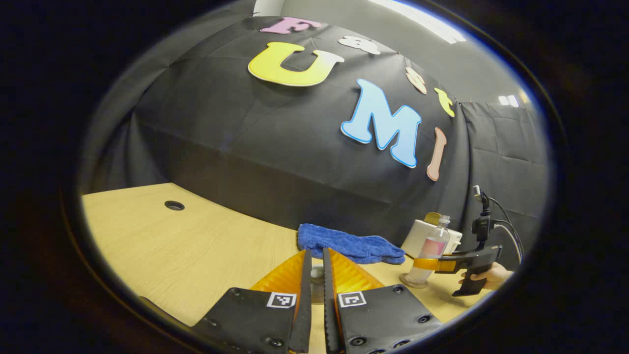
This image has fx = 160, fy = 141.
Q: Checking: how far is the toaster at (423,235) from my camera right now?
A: The toaster at (423,235) sits 18.0 inches from the camera.
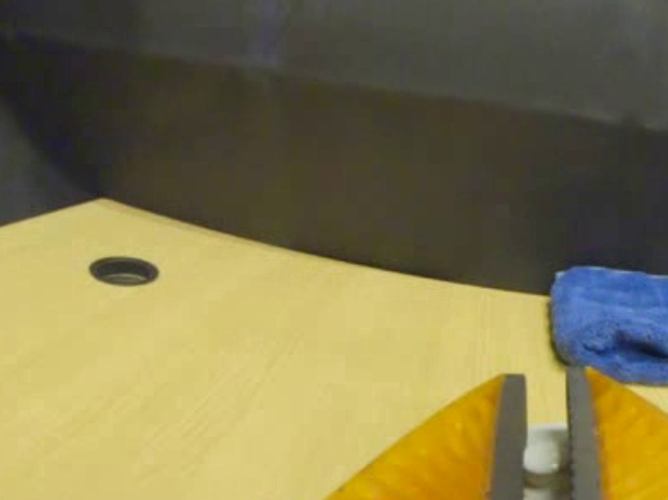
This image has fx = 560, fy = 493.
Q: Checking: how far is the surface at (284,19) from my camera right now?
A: The surface at (284,19) sits 17.3 inches from the camera.
